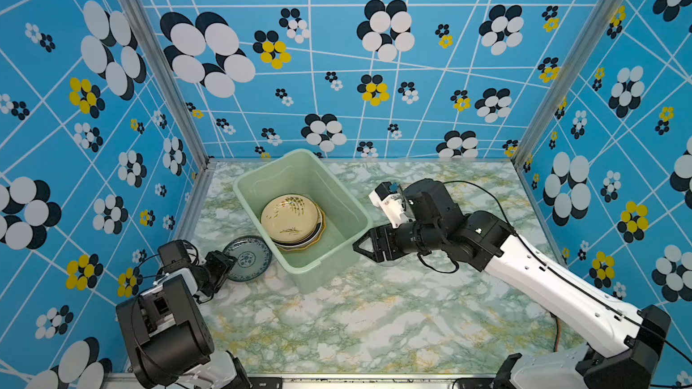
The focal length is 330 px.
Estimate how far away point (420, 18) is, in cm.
88.2
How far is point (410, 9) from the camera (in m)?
0.865
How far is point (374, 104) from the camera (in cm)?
109.6
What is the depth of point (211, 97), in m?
1.057
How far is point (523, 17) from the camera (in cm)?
87.8
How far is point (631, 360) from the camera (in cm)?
38.2
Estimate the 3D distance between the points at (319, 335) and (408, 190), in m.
0.486
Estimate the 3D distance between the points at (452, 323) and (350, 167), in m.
0.617
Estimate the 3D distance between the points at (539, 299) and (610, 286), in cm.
57.2
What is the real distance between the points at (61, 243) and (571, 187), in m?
1.303
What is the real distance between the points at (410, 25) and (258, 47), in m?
0.430
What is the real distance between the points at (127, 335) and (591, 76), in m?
1.198
